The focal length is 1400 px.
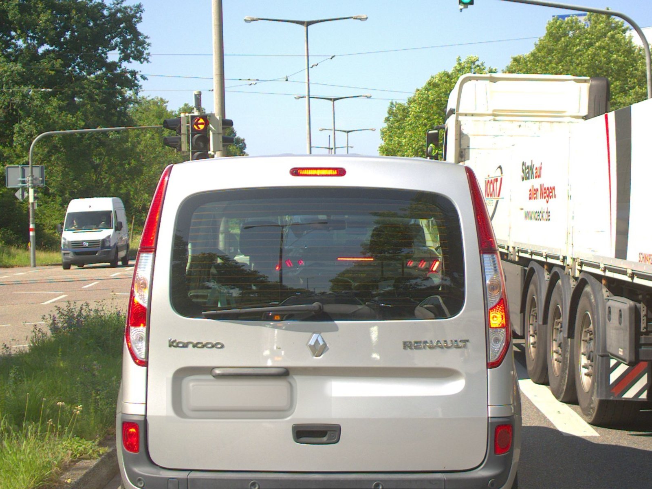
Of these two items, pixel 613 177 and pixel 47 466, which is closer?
pixel 47 466

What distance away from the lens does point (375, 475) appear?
5706mm

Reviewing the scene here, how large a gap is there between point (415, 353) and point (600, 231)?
14.6 ft

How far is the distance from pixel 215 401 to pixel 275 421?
0.27 metres

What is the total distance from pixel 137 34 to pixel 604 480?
6938 cm

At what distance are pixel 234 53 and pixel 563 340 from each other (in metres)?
13.8

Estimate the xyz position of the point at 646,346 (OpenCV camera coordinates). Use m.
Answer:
(2.01, 0.63, 8.72)

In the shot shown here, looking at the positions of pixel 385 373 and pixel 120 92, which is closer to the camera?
pixel 385 373

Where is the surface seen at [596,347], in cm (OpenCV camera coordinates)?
(203, 77, 1043)

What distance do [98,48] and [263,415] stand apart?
71.8 m

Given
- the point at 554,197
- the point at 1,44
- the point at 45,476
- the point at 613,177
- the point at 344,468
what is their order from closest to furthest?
the point at 344,468
the point at 45,476
the point at 613,177
the point at 554,197
the point at 1,44

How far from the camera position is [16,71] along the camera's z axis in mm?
68396

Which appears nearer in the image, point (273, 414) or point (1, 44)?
point (273, 414)

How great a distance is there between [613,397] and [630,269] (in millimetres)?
1065

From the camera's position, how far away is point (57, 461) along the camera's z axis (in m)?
7.08

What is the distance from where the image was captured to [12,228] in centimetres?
6380

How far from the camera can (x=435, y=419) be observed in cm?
570

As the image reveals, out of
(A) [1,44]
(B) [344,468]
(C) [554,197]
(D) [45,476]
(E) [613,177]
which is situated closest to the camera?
(B) [344,468]

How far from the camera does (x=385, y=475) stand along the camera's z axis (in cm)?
571

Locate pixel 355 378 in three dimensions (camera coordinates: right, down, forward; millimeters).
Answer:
(120, 545, 5709)

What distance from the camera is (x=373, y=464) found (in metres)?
5.68

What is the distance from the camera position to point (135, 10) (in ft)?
245

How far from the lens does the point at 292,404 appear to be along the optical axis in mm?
5768
